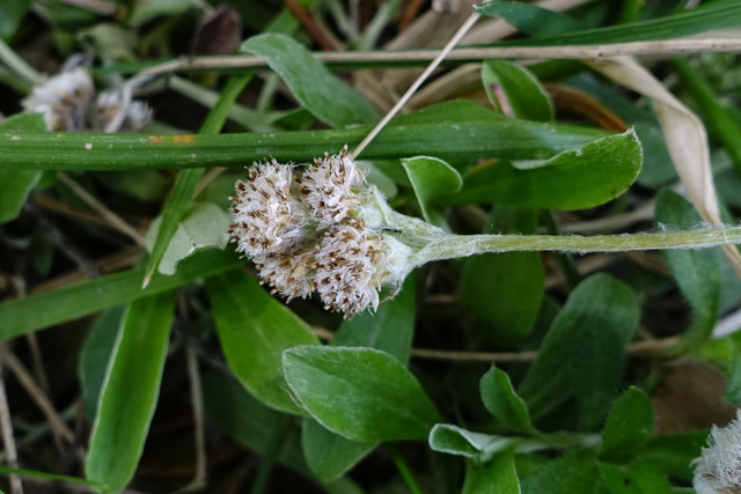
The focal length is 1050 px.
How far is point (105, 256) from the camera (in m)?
0.14
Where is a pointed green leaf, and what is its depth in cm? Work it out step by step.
Position in the image: (559, 178)
Edge pixels: (444, 199), (640, 162)
Size in the image = sqrt((640 - 444)**2 + (199 - 162)**2) = 199 px
Real size ~ 2.0 cm
Distance from the camera = focal length * real size / size in the image = 1050 * 2.0 / 199 = 10.6 cm
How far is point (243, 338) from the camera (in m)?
0.12
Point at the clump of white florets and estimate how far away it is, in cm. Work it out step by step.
Position in the image: (315, 231)
Edge pixels: (239, 181), (382, 285)
Size in the image = sqrt((382 - 239)**2 + (285 - 181)**2) = 177 px
Real size ~ 1.6 cm
Distance from the camera = focal length * real size / size in the image = 1050 * 1.6 / 177 = 9.5 cm
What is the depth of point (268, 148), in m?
0.10
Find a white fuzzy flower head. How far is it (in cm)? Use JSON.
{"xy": [350, 268], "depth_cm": 9.3}
